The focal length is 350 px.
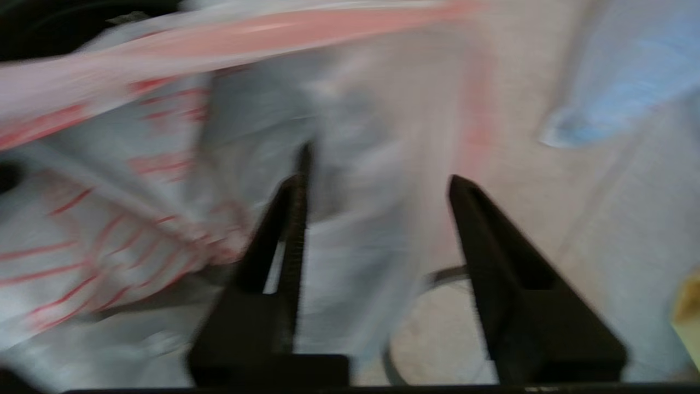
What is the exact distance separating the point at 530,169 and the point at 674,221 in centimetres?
18.9

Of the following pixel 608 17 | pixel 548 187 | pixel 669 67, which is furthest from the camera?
pixel 548 187

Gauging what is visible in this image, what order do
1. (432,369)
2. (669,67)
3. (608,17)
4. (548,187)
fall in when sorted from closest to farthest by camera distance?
(669,67) < (608,17) < (548,187) < (432,369)

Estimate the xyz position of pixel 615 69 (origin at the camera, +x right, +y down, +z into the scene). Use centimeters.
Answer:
(23.8, -11.5, 31.6)

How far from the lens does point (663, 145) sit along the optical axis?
398 mm

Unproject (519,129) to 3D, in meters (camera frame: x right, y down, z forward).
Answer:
(0.194, -0.078, 0.407)

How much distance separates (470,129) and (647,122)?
19.4 cm

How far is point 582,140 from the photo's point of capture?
0.374 m

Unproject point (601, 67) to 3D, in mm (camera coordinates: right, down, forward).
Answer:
(237, -123, 331)

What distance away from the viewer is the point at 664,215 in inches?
16.63

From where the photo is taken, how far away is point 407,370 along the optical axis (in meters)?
0.518

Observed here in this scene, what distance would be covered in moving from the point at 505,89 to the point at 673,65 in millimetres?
143

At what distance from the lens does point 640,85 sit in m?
0.306

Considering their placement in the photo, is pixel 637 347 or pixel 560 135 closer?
pixel 560 135

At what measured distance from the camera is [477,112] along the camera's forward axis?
15.96 inches

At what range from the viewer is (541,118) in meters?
0.401

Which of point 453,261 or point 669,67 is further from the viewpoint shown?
point 453,261

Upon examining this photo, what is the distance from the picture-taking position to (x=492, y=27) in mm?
380

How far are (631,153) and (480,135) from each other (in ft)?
0.573

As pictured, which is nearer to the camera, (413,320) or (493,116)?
(493,116)

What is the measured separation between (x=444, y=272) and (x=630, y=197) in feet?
0.782

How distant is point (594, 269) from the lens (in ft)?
1.473

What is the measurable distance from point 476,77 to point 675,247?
0.330m
